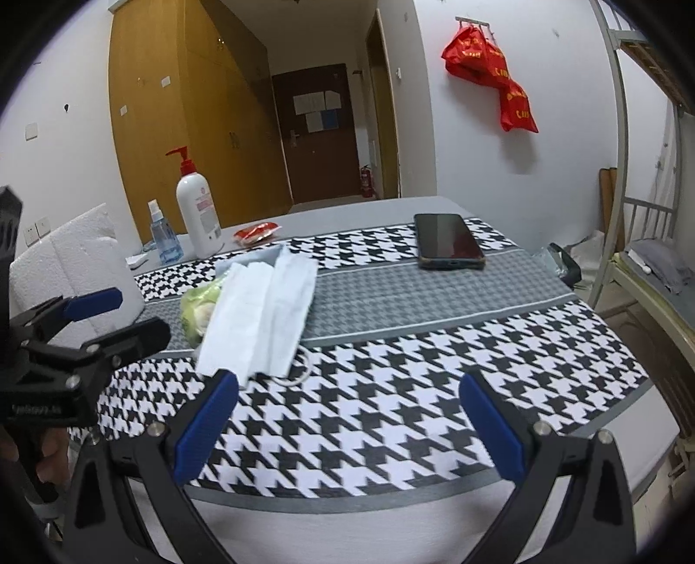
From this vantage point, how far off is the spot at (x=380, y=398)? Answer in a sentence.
The z-distance from the camera to the spot at (x=380, y=398) is 159 mm.
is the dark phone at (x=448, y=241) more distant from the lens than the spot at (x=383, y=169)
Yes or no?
no
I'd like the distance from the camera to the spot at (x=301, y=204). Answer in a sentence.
The spot at (x=301, y=204) sits 3737 mm from the camera.
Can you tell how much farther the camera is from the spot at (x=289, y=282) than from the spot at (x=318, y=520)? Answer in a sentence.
Depth-wise, the spot at (x=289, y=282) exceeds the spot at (x=318, y=520) by 131 mm.
